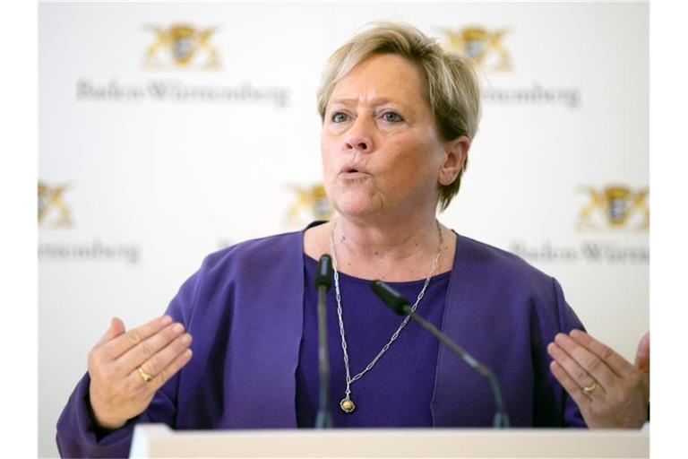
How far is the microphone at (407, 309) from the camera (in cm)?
226.0
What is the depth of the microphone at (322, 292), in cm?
222.2
